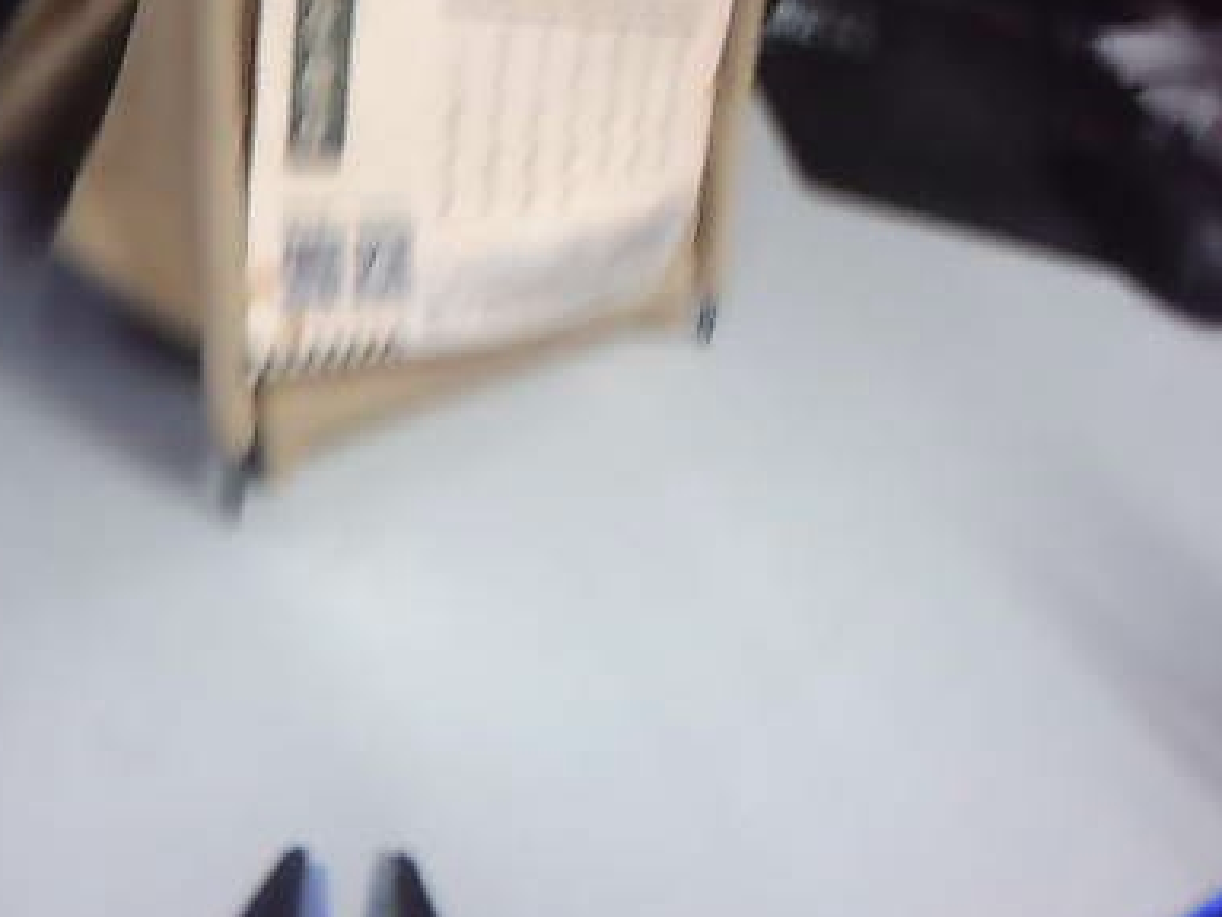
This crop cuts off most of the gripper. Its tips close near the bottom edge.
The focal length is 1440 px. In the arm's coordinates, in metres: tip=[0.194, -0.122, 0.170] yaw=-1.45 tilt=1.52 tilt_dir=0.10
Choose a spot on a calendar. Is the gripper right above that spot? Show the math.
Calendar: pixel (160, 163)
Spot straight below the gripper: below the image
Gap right in the image: about -0.043 m
Gap up in the image: about 0.219 m
Image right, in the arm's axes = (cos(yaw), sin(yaw)) = (cos(-1.45), sin(-1.45)) = (0.121, -0.993)
Image up, in the arm's axes = (-sin(yaw), cos(yaw)) = (0.993, 0.121)
Move = gap right * image right + gap up * image up = -0.043 * (0.121, -0.993) + 0.219 * (0.993, 0.121) = (0.212, 0.069) m
Target = tip + move = (0.194, -0.122) + (0.212, 0.069) = (0.406, -0.053) m
Distance to move = sqrt(0.212^2 + 0.069^2) = 0.223 m
Lined up (within 0.02 m)? 0.223 >= 0.02, so no
